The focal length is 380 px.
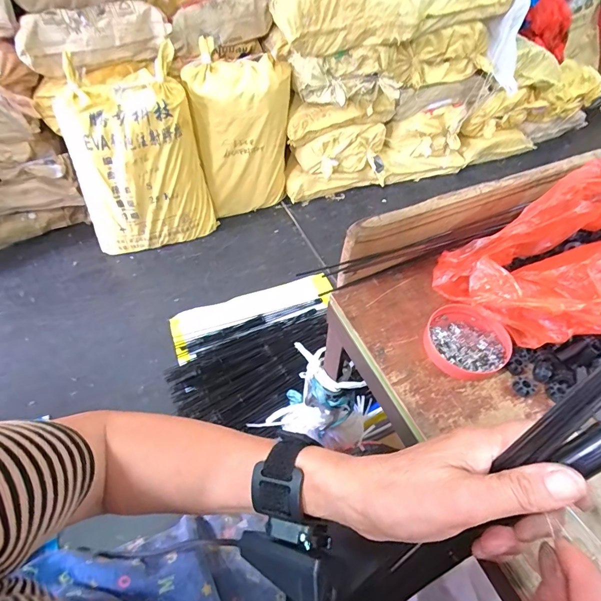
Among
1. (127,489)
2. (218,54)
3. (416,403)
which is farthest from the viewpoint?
(218,54)

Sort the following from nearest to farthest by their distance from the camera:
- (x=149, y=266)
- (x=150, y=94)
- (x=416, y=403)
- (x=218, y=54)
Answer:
(x=416, y=403)
(x=150, y=94)
(x=218, y=54)
(x=149, y=266)

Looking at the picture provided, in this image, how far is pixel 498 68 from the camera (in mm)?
1473

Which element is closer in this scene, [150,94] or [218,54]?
[150,94]

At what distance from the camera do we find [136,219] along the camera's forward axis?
4.823 feet

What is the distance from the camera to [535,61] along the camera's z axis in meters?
1.617

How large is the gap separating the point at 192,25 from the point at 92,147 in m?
0.514

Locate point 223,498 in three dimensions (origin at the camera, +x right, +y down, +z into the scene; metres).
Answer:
(-0.053, 0.135, 0.260)

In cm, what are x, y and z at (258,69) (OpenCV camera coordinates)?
(-13.5, -74.4, 123.3)

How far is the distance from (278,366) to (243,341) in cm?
18.8

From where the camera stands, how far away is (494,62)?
1442mm

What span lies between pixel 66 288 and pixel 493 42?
1.823 meters

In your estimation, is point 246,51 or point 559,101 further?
point 559,101

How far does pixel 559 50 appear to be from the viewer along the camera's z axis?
5.706ft

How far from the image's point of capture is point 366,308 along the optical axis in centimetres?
42.8

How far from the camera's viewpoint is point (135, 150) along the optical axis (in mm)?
1251

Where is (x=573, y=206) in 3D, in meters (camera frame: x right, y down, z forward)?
(0.279, -0.097, 0.392)

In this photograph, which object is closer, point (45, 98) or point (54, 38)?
point (54, 38)

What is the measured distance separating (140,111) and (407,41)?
0.901 metres

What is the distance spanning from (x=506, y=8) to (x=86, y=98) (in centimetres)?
144.3

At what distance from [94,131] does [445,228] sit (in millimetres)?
1173

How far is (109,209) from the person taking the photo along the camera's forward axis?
1.434 meters

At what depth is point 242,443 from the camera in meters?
0.273
